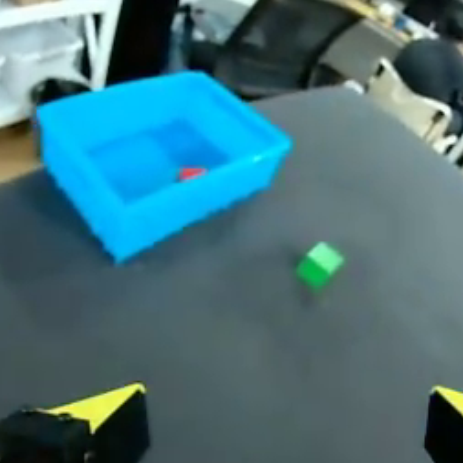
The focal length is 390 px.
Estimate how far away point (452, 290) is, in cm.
50.3
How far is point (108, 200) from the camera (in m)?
0.27
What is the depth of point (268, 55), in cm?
130.3
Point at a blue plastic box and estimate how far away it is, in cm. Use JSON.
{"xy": [121, 141], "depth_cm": 41.3}
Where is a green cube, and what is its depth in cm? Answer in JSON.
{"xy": [321, 264], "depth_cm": 38.4}
